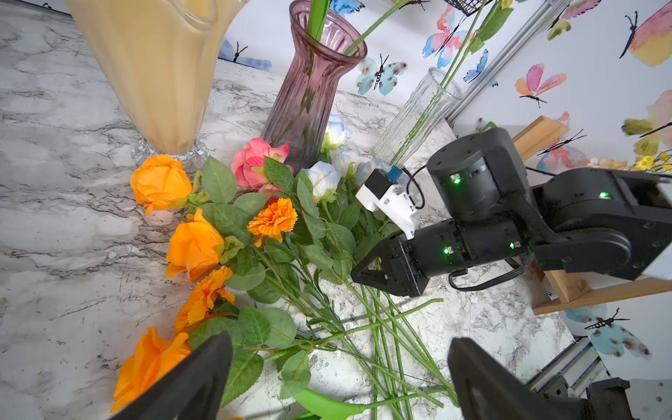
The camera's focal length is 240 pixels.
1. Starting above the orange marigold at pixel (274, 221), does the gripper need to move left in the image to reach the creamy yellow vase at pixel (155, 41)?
Yes
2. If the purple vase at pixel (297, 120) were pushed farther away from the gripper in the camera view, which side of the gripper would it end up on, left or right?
Left
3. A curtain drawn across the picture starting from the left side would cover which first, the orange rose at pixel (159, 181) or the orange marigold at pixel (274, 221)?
The orange rose
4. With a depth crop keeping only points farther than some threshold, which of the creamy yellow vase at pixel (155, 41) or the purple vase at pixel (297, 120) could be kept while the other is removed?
The purple vase
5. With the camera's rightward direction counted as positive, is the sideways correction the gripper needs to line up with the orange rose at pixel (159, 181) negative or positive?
Negative
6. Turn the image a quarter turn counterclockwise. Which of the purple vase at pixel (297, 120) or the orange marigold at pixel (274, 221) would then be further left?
The purple vase
